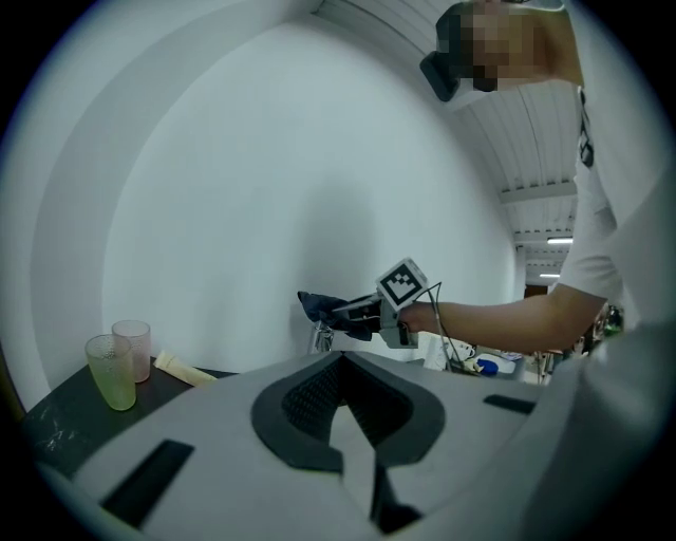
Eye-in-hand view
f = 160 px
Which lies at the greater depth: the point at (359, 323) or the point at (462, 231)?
point at (462, 231)
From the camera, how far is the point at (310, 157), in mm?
388
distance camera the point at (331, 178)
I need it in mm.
420
